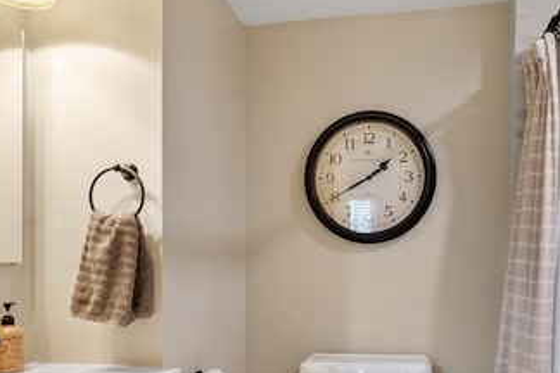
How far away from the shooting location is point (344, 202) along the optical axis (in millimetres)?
2065

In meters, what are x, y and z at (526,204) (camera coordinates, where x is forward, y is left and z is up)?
(1.59, -0.85, -0.06)

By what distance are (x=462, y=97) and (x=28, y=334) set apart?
1.81 metres

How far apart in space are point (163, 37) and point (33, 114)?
0.49m

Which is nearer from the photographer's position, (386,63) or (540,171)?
(540,171)

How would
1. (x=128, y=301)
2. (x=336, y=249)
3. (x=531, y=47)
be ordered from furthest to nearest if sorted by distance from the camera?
(x=336, y=249), (x=531, y=47), (x=128, y=301)

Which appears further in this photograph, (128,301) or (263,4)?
(263,4)

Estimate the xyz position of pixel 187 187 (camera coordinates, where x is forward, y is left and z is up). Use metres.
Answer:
(1.70, 0.30, -0.01)

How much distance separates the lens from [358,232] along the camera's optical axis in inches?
79.7

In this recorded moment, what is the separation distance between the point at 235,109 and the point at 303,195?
462mm

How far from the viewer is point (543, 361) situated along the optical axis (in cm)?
141

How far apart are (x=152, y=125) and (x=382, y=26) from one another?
112 centimetres

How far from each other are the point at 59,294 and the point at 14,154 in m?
0.44

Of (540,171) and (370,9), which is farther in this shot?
(370,9)

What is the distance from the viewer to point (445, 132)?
79.1 inches

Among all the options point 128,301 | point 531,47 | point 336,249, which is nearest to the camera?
point 128,301

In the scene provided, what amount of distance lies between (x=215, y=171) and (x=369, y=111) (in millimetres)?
696

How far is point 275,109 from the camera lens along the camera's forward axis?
223 centimetres

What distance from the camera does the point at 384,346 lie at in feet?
6.39

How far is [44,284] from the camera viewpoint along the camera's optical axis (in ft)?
5.31

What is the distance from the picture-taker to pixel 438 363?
6.16 ft

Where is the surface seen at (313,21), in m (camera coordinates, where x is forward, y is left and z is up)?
(2.25, -0.17, 0.71)

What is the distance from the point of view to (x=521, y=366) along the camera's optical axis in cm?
149
